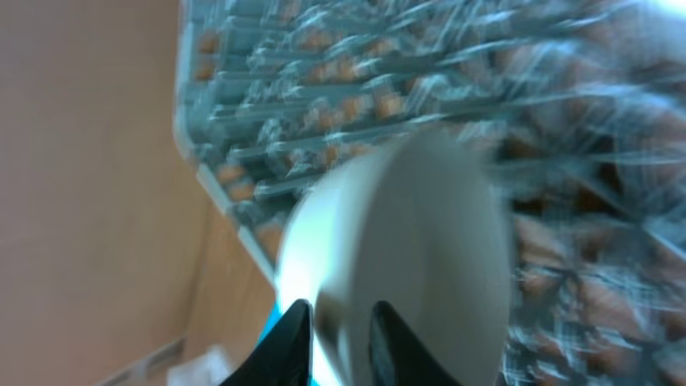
Operator: Camera distance of the surface at column 356, row 17? No need to be exact. Say it as you would aloud.
Robot: Two hundred ninety-three millimetres
Operator: Can you tell me whether the surface at column 250, row 266 or the surface at column 556, row 171 is closer to the camera?
Robot: The surface at column 556, row 171
Operator: Give me the depth of the surface at column 655, row 42. No need to be exact. Say it as you would aloud.
Robot: One hundred sixty-six millimetres
